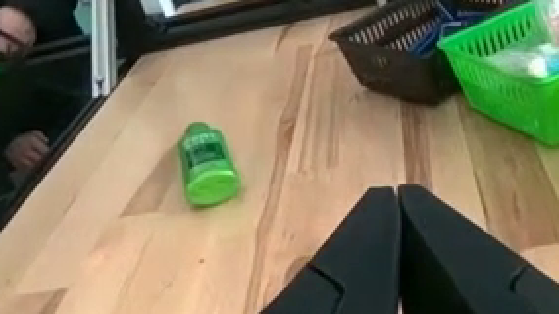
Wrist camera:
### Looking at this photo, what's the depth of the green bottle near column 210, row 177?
Its depth is about 453 mm.

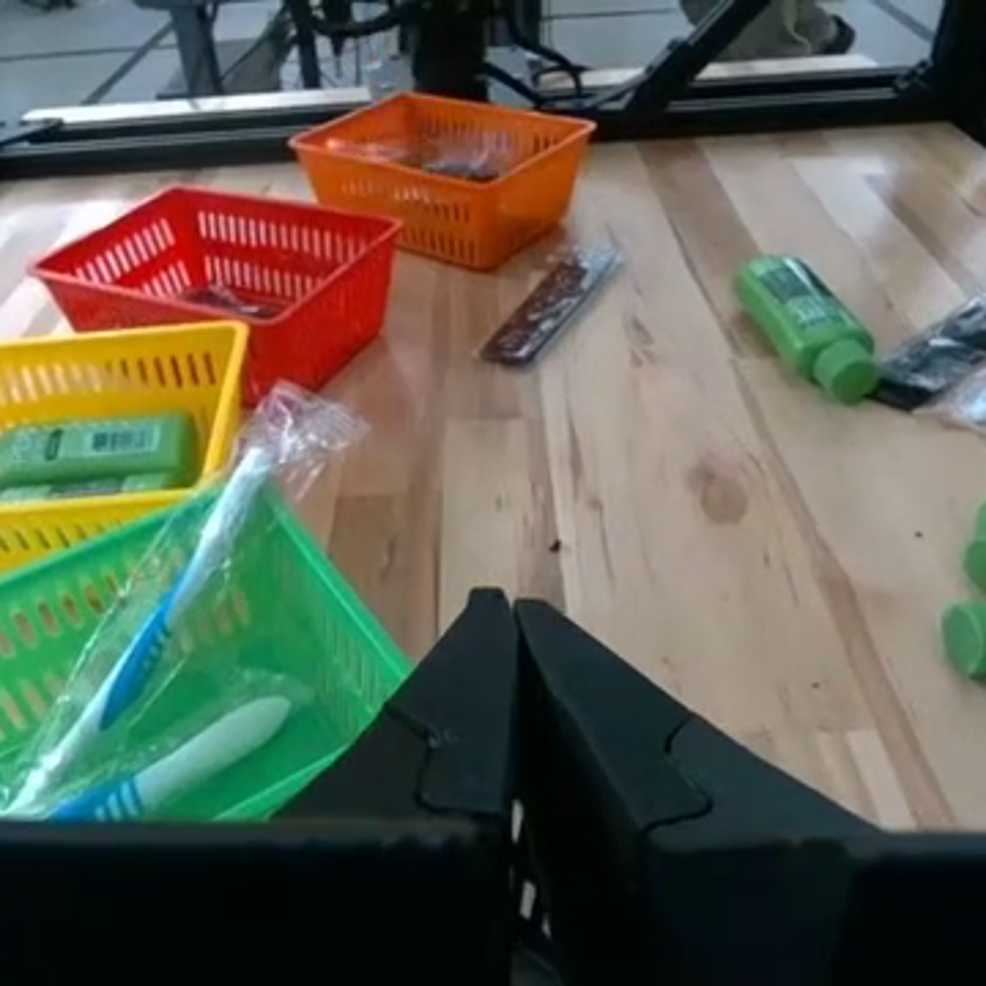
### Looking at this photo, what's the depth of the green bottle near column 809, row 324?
Its depth is about 431 mm.

